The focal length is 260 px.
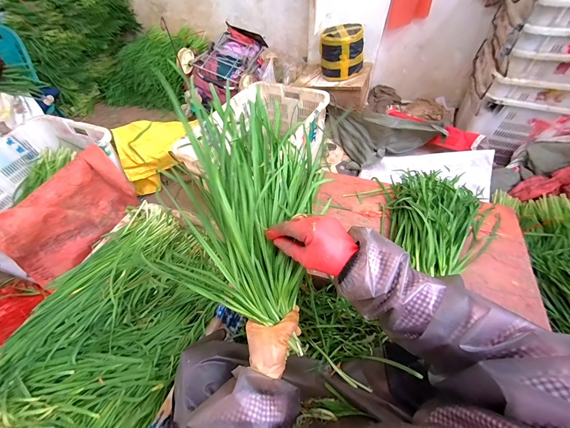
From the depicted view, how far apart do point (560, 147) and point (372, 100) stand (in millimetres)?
1018

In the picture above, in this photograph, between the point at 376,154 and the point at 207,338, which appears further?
the point at 376,154

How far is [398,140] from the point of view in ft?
4.775

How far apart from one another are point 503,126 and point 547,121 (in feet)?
0.518

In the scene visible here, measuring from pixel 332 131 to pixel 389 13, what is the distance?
78.6 cm

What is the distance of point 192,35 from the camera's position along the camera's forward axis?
6.506 feet

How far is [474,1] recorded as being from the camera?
4.711 feet

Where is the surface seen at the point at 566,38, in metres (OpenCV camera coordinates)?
(1.098, -0.683, 1.015)

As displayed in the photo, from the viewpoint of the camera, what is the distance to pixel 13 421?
50.5cm

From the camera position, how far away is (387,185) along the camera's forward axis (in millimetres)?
855

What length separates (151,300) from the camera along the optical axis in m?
0.692

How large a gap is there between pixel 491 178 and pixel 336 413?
1.285 meters

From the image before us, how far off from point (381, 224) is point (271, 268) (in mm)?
462

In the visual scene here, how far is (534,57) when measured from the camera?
42.53 inches

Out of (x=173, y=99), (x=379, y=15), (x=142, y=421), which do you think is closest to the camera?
(x=142, y=421)

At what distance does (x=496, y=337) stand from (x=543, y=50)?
137.9cm

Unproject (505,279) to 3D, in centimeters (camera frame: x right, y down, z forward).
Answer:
(56.6, 16.7, 66.8)

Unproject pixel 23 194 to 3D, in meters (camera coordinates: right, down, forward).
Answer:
(-1.188, -0.088, 1.185)

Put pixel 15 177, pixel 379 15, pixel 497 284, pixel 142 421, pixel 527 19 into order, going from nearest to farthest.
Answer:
pixel 142 421
pixel 497 284
pixel 527 19
pixel 15 177
pixel 379 15

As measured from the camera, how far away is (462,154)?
4.037 feet

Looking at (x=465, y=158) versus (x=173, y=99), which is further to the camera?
(x=173, y=99)

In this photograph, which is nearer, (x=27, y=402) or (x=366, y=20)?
(x=27, y=402)

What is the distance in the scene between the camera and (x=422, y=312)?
333 mm
